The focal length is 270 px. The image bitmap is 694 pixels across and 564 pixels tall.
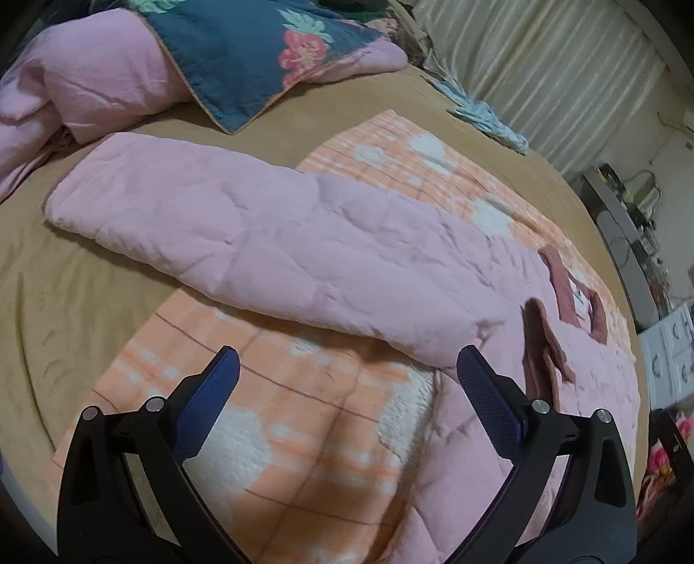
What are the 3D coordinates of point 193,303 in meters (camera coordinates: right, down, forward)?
(-0.116, 0.020, 0.178)

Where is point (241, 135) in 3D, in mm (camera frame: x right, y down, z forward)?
(-148, -200, 320)

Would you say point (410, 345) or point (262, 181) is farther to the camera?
point (262, 181)

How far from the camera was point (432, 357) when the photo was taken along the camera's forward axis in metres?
0.201

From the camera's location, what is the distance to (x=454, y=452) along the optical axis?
141 millimetres

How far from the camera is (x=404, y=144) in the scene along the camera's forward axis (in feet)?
1.440

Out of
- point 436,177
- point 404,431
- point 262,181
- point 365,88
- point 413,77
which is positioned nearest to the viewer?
point 404,431

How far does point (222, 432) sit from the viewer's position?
13.7 centimetres

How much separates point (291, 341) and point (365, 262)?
8.4cm

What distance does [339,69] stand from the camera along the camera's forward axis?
1.553 feet

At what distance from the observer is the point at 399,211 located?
269 mm

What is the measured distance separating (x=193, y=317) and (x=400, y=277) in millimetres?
163

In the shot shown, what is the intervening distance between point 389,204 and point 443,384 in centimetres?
18.5

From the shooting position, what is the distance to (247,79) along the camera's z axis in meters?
0.294

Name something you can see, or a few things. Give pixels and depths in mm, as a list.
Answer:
- orange checked blanket (304, 434): 154 mm

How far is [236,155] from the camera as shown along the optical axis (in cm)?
25.6

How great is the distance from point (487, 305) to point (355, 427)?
0.542ft

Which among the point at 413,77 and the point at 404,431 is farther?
the point at 413,77
